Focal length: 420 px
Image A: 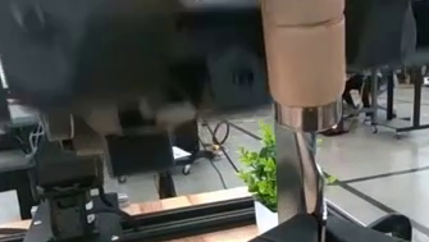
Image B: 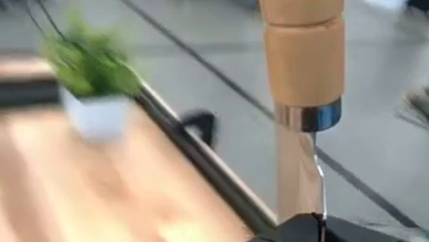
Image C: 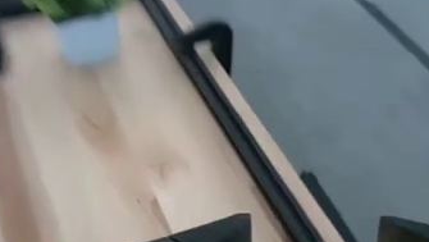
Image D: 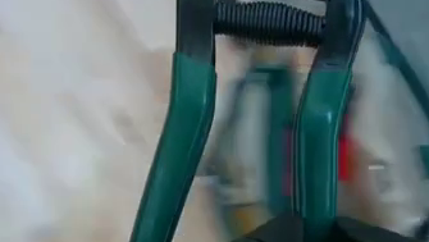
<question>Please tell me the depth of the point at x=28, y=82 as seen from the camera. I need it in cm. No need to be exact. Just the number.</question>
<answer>35</answer>
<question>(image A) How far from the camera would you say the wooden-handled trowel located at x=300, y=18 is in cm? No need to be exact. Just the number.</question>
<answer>8</answer>
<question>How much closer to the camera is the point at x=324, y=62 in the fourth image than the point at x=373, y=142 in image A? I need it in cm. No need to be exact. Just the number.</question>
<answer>406</answer>
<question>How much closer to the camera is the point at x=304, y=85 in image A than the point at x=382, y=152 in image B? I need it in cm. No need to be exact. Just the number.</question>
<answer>234</answer>
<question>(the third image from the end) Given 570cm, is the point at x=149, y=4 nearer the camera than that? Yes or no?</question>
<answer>yes</answer>
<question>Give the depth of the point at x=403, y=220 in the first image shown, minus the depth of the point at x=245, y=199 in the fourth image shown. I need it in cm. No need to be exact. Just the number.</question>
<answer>25</answer>
